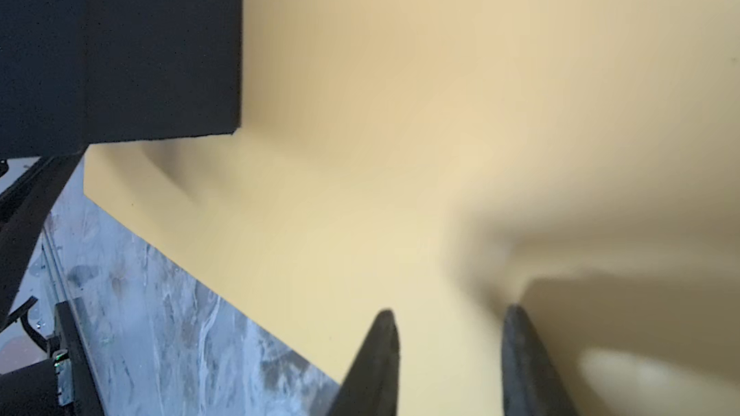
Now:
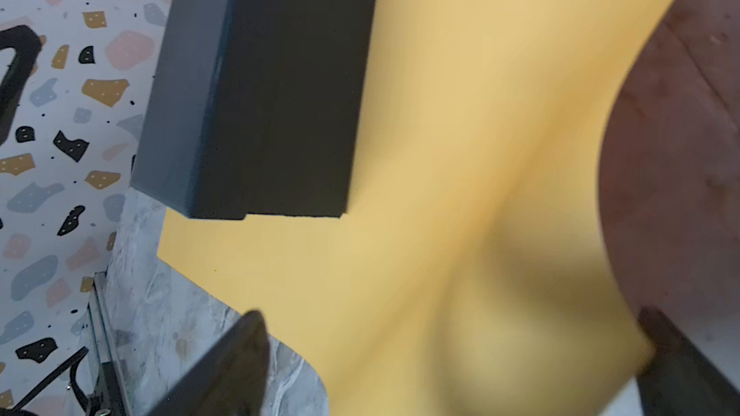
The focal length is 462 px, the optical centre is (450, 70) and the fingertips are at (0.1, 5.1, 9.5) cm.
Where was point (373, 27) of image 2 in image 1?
out of view
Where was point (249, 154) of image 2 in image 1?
[65, 72]
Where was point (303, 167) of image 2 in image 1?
[161, 79]
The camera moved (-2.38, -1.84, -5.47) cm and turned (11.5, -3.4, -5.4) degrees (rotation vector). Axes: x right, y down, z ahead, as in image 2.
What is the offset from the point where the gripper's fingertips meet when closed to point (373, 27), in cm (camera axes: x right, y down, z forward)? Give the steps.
Same point in image 1: out of view, so can't triangulate
Depth by eye ≈ 25.5 cm
Right of the camera ≈ -4.3 cm
Down from the camera ≈ -2.2 cm
From the fingertips = (right, down, depth) − fingertips = (-4.3, -2.2, 25.5) − (0.1, 5.1, 9.5) = (-4.4, -7.3, 16.0) cm
Would closing now pinch that exact spot? no
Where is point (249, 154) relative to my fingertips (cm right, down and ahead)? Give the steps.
Same point in image 1: (65, 72)
Lens distortion: small
Corrected for the turn = (65, 72) rotated by (-11.5, 3.4, 5.4) degrees = (102, 129)
Disparity in x = 102 − 249 = -147 px
Pixels from centre = 102 − 450 = -348 px
Depth = (focal length × move right − pixels from centre × move ahead) / disparity = (462 × (-2.38) − (-348) × (-5.47)) / (-147) = (-1099.56 − 1903.56) / (-147) = -3003.12 / (-147) = 20.4 cm
Right of the camera ≈ -8.9 cm
Down from the camera ≈ 3.4 cm
From the fingertips = (right, down, depth) − fingertips = (-8.9, 3.4, 20.4) − (0.1, 5.1, 9.5) = (-9.0, -1.7, 10.9) cm
Would closing now pinch that exact spot? no
